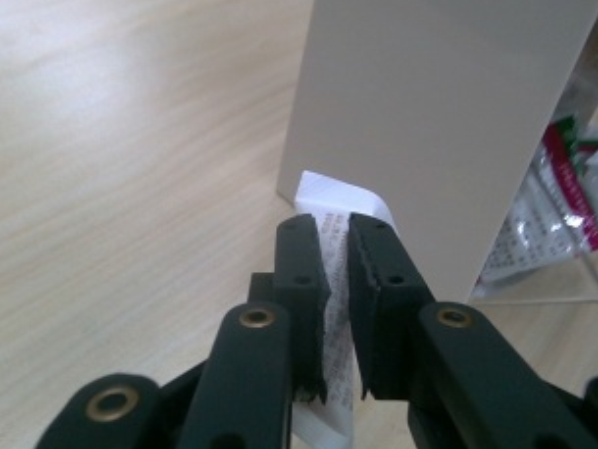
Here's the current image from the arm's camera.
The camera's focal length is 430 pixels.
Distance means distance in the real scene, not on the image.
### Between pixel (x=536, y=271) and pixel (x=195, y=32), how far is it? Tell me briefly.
It comes to 29.4 cm.

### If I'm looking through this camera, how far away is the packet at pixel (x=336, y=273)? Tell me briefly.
Looks like 10.3 cm.

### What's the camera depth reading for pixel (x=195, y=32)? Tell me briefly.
Maybe 33.6 cm.

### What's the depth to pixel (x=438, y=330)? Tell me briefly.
I'd estimate 6.8 cm.

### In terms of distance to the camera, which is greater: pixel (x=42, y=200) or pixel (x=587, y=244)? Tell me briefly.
That's pixel (x=42, y=200).

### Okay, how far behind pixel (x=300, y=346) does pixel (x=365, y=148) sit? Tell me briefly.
About 11.0 cm further away.

